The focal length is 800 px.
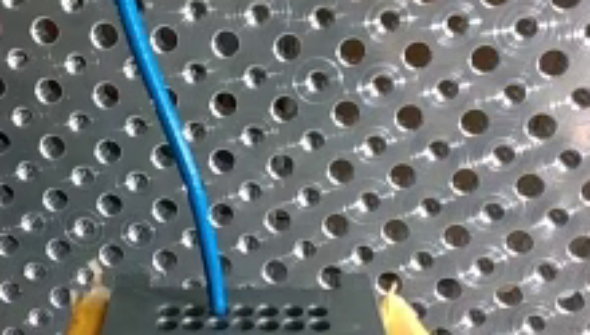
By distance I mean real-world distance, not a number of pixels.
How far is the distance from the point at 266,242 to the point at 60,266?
0.079m

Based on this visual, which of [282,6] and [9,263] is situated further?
[9,263]

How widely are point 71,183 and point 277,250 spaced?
7.7 cm

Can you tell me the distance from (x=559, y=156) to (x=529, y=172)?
1.0 centimetres

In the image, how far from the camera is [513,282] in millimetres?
280

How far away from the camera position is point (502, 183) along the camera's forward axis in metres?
0.269

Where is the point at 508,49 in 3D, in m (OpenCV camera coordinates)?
(0.064, -0.036, 0.254)

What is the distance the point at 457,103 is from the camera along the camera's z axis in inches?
10.28

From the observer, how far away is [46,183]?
28.2cm

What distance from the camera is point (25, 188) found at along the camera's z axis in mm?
283

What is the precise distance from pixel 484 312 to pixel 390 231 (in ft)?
0.143

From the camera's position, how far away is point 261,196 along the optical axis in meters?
0.277

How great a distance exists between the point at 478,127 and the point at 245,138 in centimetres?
7.6

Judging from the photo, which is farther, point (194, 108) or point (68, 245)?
point (68, 245)

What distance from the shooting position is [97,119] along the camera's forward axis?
272 mm

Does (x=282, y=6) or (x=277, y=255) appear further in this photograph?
(x=277, y=255)

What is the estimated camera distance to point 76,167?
0.279m

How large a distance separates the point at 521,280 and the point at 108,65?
0.157 metres

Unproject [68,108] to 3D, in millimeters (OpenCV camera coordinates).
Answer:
(-77, -20, 272)

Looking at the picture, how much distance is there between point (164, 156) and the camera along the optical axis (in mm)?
279

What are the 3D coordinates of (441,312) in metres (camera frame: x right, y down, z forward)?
(0.051, 0.051, 0.287)
